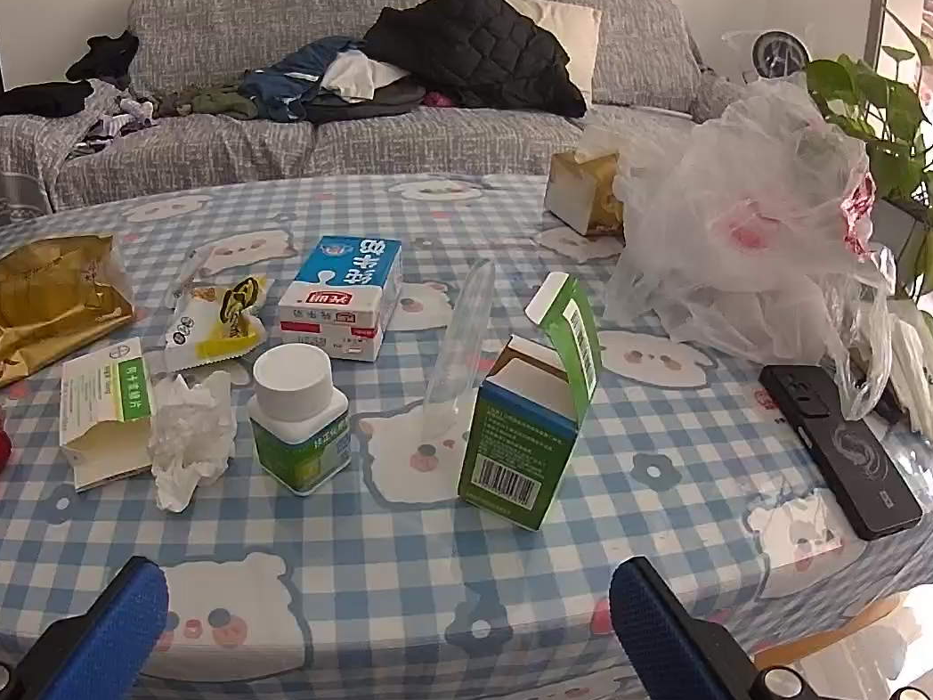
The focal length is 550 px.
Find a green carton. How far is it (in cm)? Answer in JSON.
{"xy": [536, 397], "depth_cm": 22.5}
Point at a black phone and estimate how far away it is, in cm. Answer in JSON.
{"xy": [847, 441], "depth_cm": 29.2}
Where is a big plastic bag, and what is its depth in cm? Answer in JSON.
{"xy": [748, 224], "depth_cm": 34.5}
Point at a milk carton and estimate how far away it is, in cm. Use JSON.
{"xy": [343, 297], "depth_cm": 35.2}
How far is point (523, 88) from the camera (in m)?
1.215
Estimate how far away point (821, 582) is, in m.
0.259
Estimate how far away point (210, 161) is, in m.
1.061
